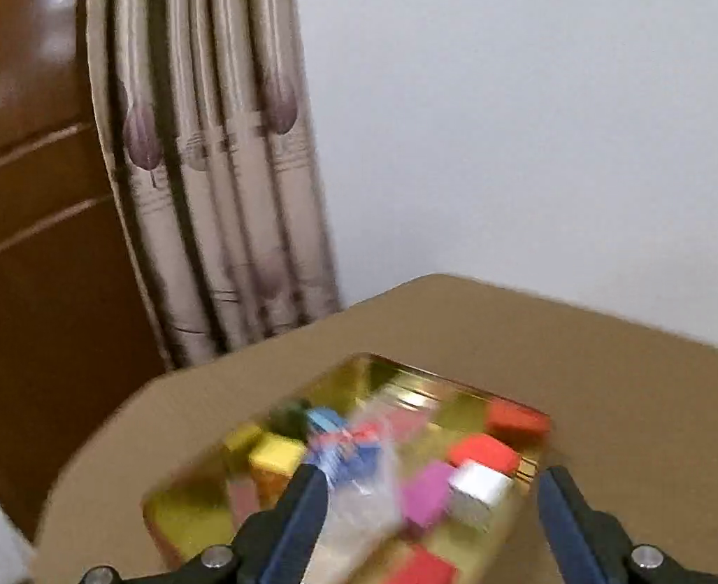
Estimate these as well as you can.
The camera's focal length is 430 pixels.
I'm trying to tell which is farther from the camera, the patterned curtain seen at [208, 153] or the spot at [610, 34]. the patterned curtain seen at [208, 153]
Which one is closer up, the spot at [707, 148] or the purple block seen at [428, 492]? the purple block seen at [428, 492]
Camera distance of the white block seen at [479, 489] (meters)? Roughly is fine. 0.25m
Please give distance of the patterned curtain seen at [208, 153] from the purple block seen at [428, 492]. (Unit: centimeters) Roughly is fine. 76cm
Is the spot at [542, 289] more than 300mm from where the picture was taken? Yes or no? yes
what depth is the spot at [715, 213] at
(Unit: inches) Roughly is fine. 15in
